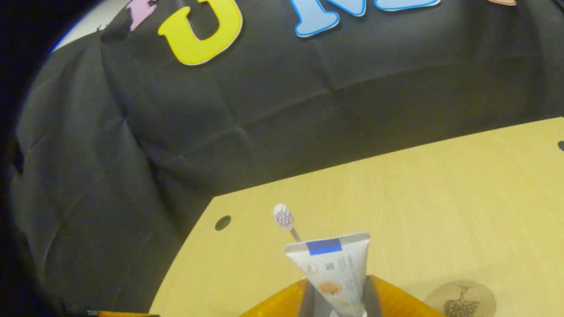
**Question:** Compared to the coaster near (x=462, y=301), how much farther from the lens is the desk near (x=508, y=220)? I need it in cm.
**Answer:** 4.4 cm.

**Question:** Report the depth value at pixel (x=242, y=56). I need it in cm.
**Answer:** 54.6 cm.

**Question:** From the camera, how far is pixel (x=174, y=88)? I need it in cm.
**Answer:** 65.8 cm.

**Question:** Measure how far the coaster near (x=462, y=301) and pixel (x=515, y=215) are from each other. I need it in cm.
**Answer:** 15.8 cm.

**Question:** What's the camera depth reading for pixel (x=209, y=106)? I need it in cm.
**Answer:** 64.6 cm.

**Question:** At what distance from the camera does pixel (x=465, y=219) appear? I need it in cm.
**Answer:** 20.8 cm.

**Question:** What's the depth to pixel (x=515, y=215)? I need it in cm.
**Answer:** 15.7 cm.

